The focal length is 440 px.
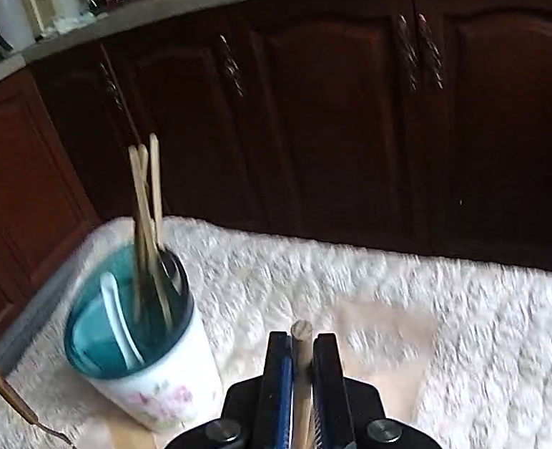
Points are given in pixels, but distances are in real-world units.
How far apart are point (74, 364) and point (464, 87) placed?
79.9 centimetres

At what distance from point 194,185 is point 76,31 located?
574 mm

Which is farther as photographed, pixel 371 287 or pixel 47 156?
pixel 47 156

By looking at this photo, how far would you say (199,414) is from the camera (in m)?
0.365

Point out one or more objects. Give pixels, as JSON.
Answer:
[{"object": "chopstick", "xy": [300, 411]}, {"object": "cup", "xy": [146, 354]}, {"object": "fork", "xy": [18, 397]}]

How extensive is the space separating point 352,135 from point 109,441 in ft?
2.595

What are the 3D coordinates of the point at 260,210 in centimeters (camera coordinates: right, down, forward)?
(-4.3, -3.8, 123.8)

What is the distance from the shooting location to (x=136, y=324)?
1.191ft

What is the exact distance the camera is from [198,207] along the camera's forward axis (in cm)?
133.6

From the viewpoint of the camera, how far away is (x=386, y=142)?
36.82 inches

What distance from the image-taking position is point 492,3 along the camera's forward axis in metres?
0.648

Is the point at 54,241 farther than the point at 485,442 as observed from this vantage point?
Yes

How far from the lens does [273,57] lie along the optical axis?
2.988 feet

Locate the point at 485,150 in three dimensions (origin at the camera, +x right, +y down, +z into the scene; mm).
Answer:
(437, -156, 840)

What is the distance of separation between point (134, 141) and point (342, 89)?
0.671 m

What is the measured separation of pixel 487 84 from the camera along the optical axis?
0.750 metres

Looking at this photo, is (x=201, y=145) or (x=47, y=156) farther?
(x=47, y=156)

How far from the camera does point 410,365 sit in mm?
361
